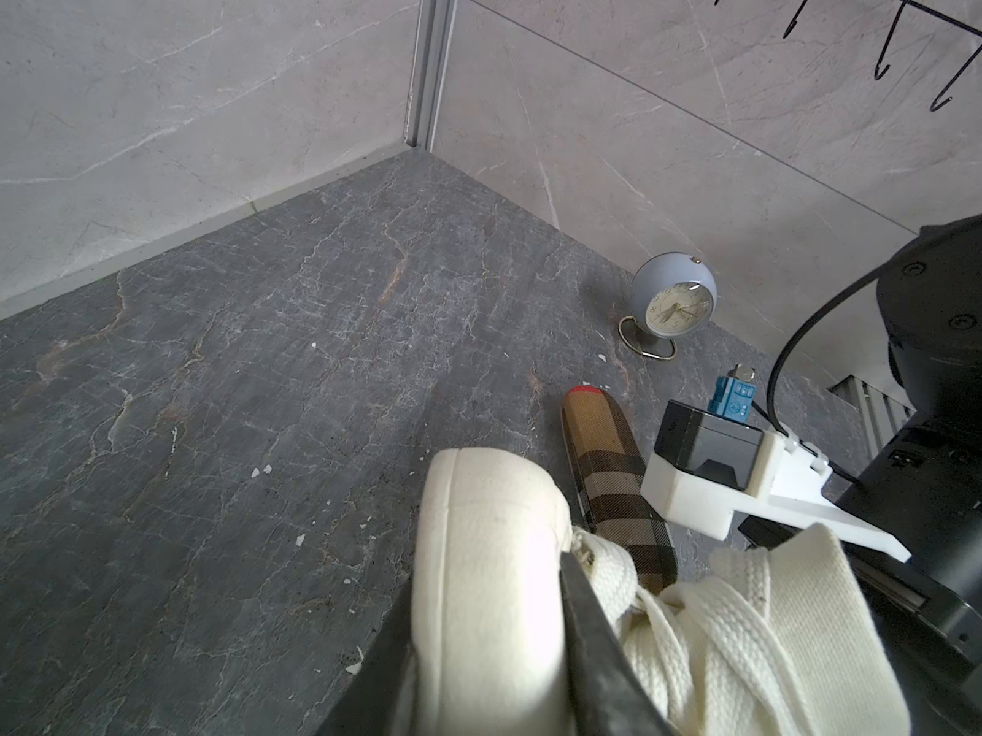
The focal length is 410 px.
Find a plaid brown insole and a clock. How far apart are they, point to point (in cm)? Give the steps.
Plaid brown insole: pixel (622, 517), depth ≈ 29.1 cm
Clock: pixel (671, 295), depth ≈ 43.3 cm
Difference in the image plane ≈ 19.0 cm
Depth difference = 43.3 − 29.1 = 14.2 cm
Straight-line distance = √(difference in the image plane² + depth difference²) = √(19.0² + 14.2²) = 23.7 cm
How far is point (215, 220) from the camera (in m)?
0.41
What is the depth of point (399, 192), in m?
0.53
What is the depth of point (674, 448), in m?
0.17
